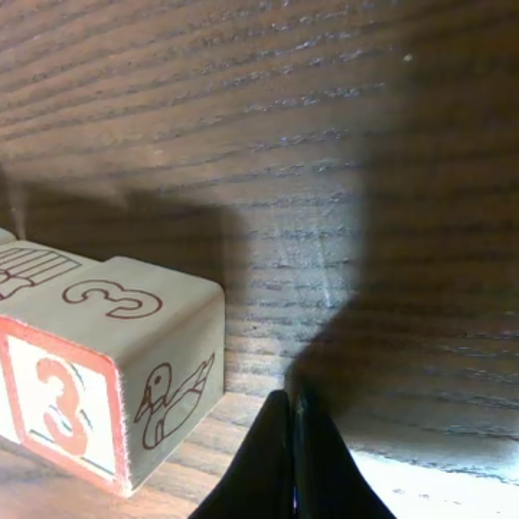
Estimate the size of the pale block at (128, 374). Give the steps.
Real size ≈ 4.0 cm
Edges: (10, 400), (223, 355)
Apparent size = √((223 − 10)² + (400 − 355)²) = 218 px
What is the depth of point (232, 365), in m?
0.100
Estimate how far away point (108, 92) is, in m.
0.090
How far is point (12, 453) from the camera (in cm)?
16.0
